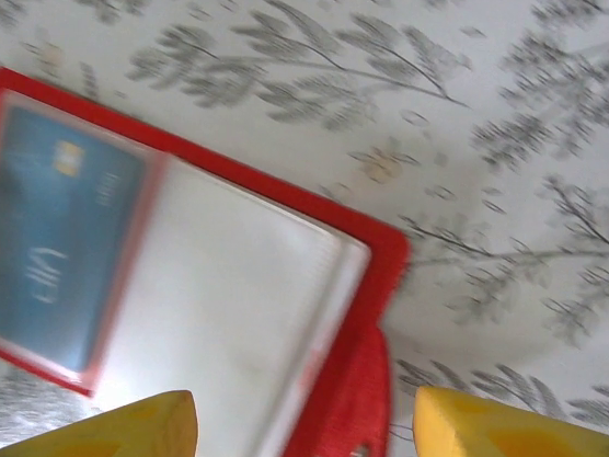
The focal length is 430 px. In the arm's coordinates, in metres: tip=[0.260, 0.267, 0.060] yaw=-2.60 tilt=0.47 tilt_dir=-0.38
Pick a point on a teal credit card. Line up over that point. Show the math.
Teal credit card: pixel (64, 193)
Spot straight below the gripper: (343, 352)
Offset right in the picture ≈ -0.098 m
Offset up in the picture ≈ 0.053 m
Picture right, in the arm's axes = (cos(yaw), sin(yaw)) = (cos(-2.60), sin(-2.60)) = (-0.857, -0.516)
Picture up, in the arm's axes = (-sin(yaw), cos(yaw)) = (0.516, -0.857)
Move = offset right × picture right + offset up × picture up = -0.098 × (-0.857, -0.516) + 0.053 × (0.516, -0.857) = (0.111, 0.005) m
New position = tip + move = (0.260, 0.267) + (0.111, 0.005) = (0.371, 0.272) m
Length of the move = √(0.111² + 0.005²) = 0.111 m
Lined up before moving (within 0.02 m)? 0.111 ≥ 0.02, so no
